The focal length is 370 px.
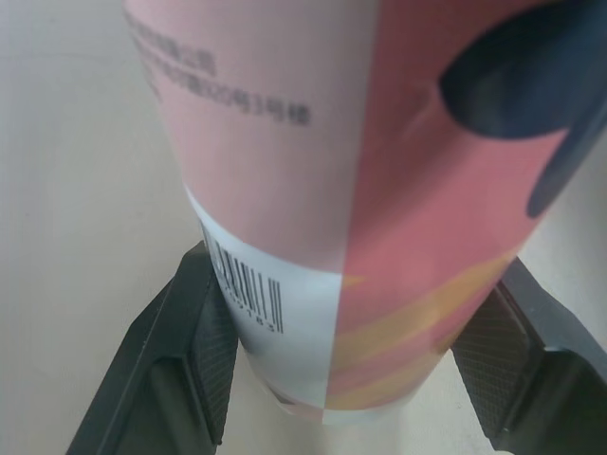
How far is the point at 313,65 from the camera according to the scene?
0.036 meters

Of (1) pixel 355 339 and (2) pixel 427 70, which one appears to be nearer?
(2) pixel 427 70

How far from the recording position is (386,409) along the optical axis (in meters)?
0.077

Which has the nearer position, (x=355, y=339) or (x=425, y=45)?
(x=425, y=45)

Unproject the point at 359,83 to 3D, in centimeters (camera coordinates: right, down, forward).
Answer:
(0.5, -1.4, 3.6)

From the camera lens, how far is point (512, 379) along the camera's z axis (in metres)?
0.062

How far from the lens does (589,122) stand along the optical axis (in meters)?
0.045

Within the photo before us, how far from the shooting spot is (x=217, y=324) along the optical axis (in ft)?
0.220

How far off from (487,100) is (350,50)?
0.015 meters

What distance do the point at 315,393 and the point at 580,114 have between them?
5.9 cm

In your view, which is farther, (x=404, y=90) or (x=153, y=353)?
(x=153, y=353)

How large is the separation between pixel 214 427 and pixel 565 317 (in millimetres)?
63

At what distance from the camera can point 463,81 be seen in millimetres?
36

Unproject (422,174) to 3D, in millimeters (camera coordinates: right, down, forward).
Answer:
(14, -6, 43)

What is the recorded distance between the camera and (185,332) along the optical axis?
0.058 meters

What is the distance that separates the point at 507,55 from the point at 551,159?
0.019 meters

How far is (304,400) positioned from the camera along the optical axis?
0.236 feet

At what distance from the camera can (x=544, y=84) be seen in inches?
1.51

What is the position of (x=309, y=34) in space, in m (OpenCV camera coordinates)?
(0.000, -0.018, 0.035)
